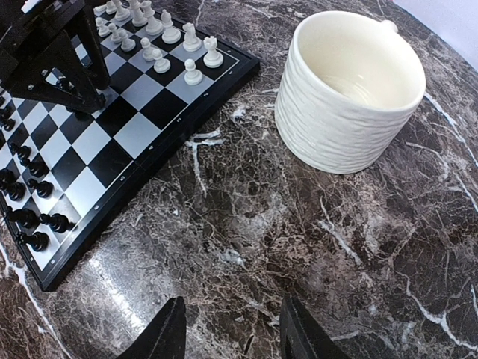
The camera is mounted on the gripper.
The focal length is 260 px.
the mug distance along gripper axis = 14.2 cm
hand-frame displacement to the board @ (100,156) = Left by 11.2 cm, up by 2.0 cm, forward by 12.3 cm
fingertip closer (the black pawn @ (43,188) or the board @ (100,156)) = The board
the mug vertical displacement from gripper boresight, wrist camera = Up by 8.0 cm
